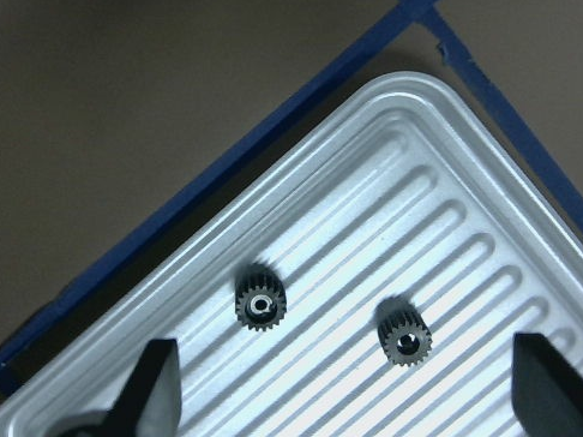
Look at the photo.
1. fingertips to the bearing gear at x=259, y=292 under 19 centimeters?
Yes
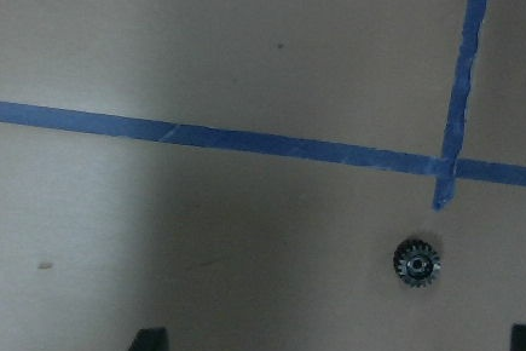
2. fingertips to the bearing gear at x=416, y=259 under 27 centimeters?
Yes
